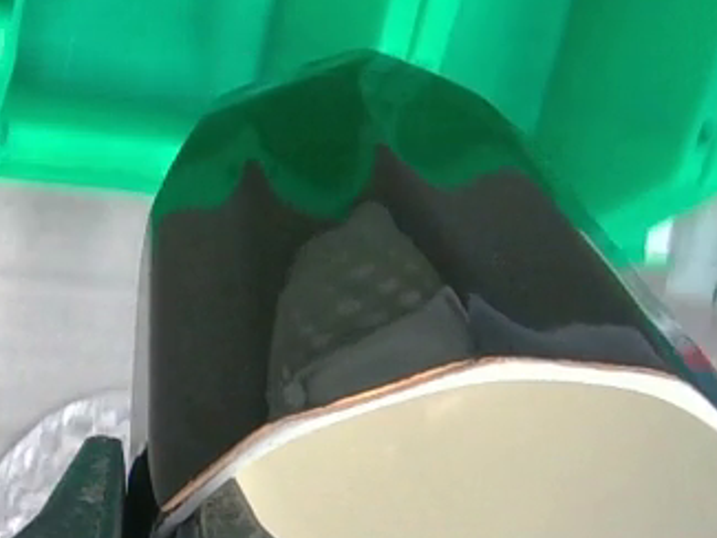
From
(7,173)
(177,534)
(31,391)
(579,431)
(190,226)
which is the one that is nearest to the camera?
(177,534)

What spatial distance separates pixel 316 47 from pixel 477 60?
95mm

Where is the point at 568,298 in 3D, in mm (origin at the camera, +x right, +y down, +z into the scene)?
(22, 3, 110)

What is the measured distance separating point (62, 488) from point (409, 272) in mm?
49

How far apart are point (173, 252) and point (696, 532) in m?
0.081

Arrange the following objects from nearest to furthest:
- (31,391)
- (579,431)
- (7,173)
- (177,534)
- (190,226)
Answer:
(177,534) → (190,226) → (579,431) → (7,173) → (31,391)

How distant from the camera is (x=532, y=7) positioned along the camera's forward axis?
0.392 m

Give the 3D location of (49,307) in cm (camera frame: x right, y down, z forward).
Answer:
(-11.4, 1.4, 33.9)

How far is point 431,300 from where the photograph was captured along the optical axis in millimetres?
107

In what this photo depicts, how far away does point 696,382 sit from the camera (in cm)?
11.5

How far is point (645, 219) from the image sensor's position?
0.368 m

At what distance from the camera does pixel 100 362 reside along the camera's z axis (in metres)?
0.355

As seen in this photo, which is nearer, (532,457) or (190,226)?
(190,226)

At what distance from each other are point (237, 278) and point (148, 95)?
0.232 metres

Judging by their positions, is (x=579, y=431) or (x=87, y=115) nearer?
(x=579, y=431)

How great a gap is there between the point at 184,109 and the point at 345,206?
22.7cm

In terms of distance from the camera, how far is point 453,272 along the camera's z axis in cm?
11.0

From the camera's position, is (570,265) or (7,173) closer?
(570,265)

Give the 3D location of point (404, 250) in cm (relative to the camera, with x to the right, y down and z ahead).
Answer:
(0.5, -0.2, 11.3)

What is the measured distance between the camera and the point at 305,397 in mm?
100

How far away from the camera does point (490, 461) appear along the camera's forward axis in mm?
159

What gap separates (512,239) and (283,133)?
40mm

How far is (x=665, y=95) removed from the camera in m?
0.360
